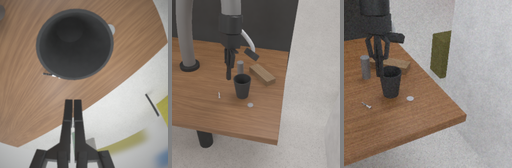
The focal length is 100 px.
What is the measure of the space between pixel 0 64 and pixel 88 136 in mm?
2654

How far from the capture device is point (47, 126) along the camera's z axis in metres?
0.347

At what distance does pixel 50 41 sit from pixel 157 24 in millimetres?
212

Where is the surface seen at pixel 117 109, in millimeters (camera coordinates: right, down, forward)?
(576, 432, 1633)

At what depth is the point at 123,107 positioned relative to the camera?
1647mm

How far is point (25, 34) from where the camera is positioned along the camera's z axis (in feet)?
0.416

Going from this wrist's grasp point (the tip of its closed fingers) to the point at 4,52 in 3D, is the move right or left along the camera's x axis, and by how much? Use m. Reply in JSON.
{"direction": "left", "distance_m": 0.131}

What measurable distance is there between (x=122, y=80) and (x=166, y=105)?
2.393 m

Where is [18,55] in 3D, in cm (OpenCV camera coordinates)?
(-11.5, -5.2, 14.7)

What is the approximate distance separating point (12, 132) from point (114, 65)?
1.738 ft

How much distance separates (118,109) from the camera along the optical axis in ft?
5.436

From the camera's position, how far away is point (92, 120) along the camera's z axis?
1.764m

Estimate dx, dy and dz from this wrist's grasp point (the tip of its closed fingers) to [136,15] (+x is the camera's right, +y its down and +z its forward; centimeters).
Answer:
(10.7, -14.1, 2.9)

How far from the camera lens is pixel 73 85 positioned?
0.220 m

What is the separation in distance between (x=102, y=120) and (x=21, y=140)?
63.98 inches

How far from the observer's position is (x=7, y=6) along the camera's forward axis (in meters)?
0.086

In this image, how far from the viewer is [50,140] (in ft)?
7.561

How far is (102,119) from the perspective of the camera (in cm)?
179.9

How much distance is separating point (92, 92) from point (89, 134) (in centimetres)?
242.3

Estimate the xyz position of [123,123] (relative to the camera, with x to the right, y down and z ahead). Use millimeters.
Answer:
(995, 980, 2251)
